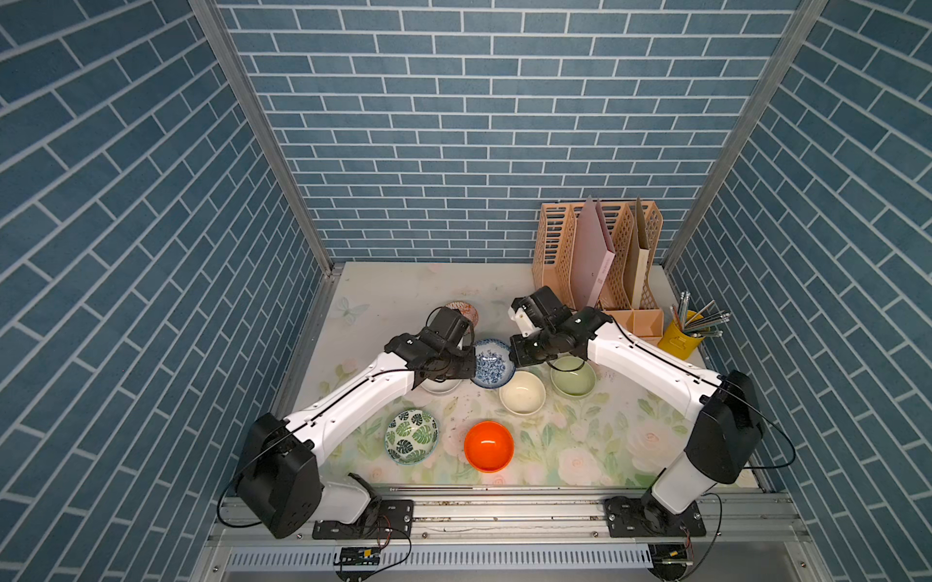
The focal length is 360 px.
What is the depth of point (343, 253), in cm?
122.5
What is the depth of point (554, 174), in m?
1.003
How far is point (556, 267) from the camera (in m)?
1.209
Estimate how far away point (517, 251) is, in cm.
122.9
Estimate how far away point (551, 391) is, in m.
0.940
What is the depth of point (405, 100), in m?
0.854
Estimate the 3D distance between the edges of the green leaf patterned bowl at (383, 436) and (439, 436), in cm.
12.7
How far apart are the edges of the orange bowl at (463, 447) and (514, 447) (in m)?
0.116
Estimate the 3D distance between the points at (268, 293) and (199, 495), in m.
0.464
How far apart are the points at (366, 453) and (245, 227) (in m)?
0.609
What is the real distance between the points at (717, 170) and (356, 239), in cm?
109.4
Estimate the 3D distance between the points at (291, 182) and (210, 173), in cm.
27.1
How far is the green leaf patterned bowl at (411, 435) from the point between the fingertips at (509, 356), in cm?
30.6
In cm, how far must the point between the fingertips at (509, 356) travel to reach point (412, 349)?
31.3
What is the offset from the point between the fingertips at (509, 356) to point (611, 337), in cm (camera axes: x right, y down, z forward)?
14.0, -7.6, -27.3
